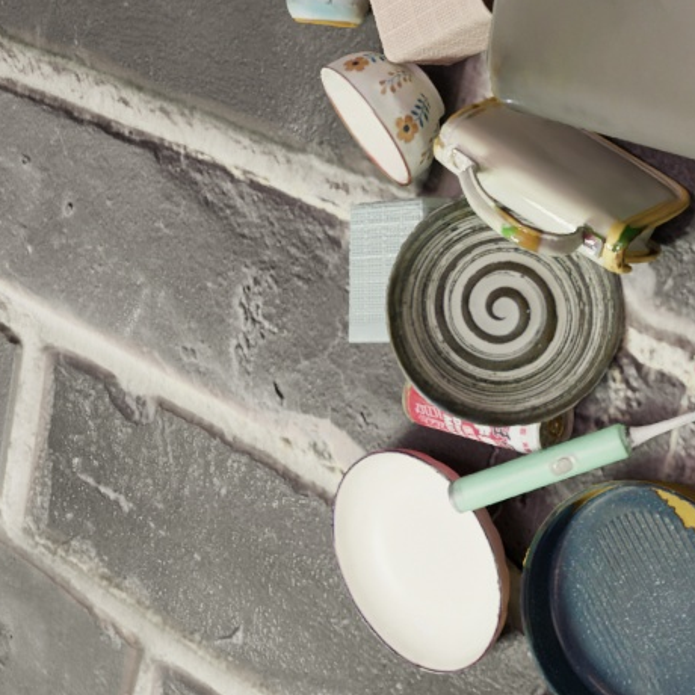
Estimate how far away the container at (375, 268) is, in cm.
109.9
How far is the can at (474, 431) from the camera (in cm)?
109.1
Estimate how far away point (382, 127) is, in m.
1.071
